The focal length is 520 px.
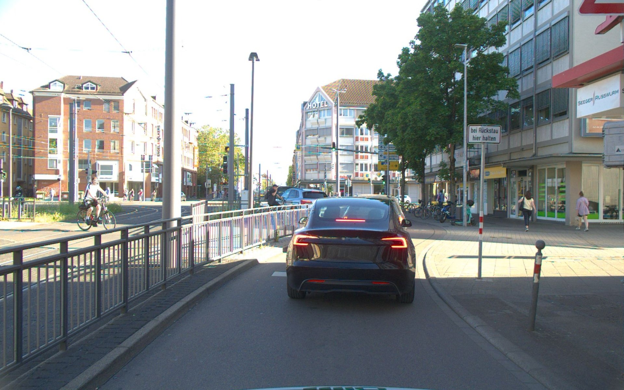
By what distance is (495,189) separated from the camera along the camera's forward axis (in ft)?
119

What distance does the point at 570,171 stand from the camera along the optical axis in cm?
2560

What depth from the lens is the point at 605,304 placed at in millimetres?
7153

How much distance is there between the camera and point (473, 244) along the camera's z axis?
51.8 ft

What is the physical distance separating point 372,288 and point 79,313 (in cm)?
347

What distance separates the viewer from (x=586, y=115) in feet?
29.7

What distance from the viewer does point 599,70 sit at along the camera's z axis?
27.4 ft

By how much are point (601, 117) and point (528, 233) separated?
12025 mm

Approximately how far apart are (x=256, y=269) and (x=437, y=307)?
13.8 ft

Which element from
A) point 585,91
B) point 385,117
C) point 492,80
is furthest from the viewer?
point 385,117

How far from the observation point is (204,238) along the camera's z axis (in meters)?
9.37

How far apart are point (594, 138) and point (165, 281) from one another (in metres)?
24.4

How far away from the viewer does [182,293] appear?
724 cm

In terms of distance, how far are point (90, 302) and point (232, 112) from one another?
21568 mm

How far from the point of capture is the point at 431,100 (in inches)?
1179

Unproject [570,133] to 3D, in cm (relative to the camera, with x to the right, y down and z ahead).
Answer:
(1247, -274, 2583)

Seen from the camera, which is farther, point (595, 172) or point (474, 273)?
point (595, 172)

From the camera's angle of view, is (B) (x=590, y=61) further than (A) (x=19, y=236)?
No

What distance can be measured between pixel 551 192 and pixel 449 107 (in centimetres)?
726

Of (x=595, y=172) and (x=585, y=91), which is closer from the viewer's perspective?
(x=585, y=91)

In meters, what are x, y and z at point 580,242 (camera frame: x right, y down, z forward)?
(8.80, 1.63, 17.54)

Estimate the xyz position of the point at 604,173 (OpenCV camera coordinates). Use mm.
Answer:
(16148, -966, 29487)

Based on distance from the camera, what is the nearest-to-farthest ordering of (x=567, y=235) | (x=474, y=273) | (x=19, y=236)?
(x=474, y=273), (x=19, y=236), (x=567, y=235)
